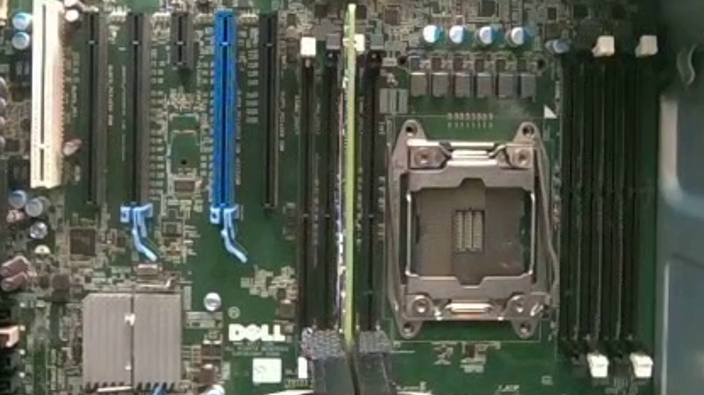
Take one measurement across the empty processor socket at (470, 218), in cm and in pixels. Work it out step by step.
True size ≈ 8.5 cm
Edge pixels: (470, 141), (470, 321)
Apparent size = 321 − 141 = 180 px
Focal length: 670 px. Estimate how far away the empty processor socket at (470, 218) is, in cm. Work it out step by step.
Depth = focal length × true size / apparent size = 670 × 8.5 / 180 = 31.6 cm
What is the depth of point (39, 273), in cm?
31.6
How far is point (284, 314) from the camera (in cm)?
31.8
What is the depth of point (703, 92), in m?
0.293
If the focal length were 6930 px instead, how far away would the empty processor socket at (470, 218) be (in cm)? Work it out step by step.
Depth = focal length × true size / apparent size = 6930 × 8.5 / 180 = 327.2 cm
